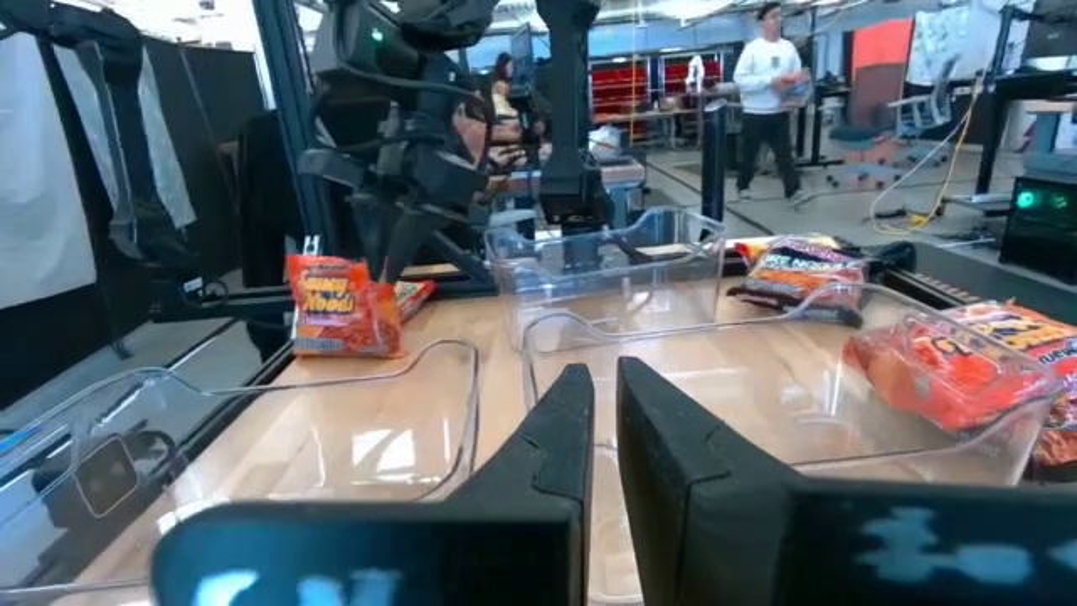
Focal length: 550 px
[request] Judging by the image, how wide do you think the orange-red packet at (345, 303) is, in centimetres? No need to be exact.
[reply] Roughly 12 centimetres.
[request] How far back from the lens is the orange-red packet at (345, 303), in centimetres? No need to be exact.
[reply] The depth is 61 centimetres.
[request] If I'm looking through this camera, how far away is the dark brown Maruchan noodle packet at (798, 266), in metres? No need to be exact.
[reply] Its depth is about 0.61 metres.
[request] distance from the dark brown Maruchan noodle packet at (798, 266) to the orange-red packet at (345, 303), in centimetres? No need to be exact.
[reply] approx 51 centimetres
